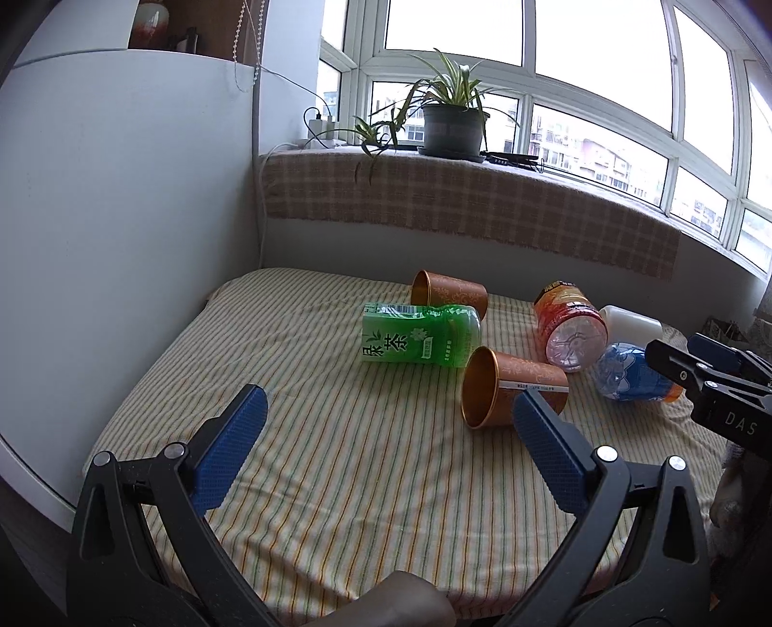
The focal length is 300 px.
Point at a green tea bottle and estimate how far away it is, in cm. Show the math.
Position in the image: (443, 336)
Endpoints: (361, 330), (480, 337)
Size in pixels = sqrt((480 - 361)^2 + (337 - 330)^2) = 119 px
True size ≈ 11.5 cm
Depth = focal length * true size / size in pixels = 300 * 11.5 / 119 = 29.0 cm
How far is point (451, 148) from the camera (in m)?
0.526
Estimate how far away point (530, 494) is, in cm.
18.1
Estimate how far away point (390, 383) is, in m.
0.287
